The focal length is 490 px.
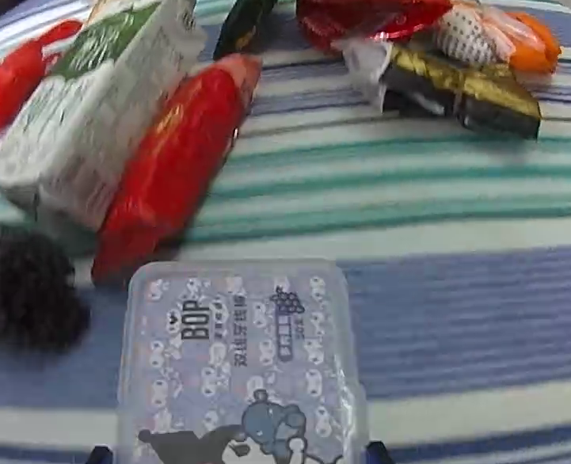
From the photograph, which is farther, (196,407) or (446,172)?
(446,172)

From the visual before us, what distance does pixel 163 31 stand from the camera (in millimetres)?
201

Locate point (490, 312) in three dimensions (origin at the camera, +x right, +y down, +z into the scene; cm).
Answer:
(7.2, 2.5, 15.8)

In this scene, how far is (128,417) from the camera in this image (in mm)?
106

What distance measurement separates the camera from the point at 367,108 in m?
0.229

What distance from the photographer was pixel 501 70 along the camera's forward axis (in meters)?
0.217

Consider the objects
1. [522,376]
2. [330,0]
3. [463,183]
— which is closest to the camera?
[522,376]

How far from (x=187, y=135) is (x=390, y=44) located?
0.095 m

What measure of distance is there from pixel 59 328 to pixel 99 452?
7.6cm

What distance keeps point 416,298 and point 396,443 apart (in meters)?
0.052

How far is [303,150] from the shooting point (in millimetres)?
216

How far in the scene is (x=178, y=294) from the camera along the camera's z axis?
126 millimetres

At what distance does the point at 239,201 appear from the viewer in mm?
201

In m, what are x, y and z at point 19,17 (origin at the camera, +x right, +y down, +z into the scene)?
(-0.248, -0.228, 0.397)

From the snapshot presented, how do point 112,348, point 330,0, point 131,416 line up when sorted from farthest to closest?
1. point 330,0
2. point 112,348
3. point 131,416

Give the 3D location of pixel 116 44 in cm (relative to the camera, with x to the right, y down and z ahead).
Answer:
(-6.9, -8.5, 19.3)

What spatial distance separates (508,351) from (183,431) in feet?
0.359

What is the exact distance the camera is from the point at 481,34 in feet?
0.736

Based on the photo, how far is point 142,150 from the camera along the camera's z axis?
0.186 m

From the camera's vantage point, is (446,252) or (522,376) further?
(446,252)

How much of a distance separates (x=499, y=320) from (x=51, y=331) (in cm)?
15.9

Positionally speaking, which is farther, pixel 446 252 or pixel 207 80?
pixel 207 80

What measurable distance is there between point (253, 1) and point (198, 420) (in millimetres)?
225
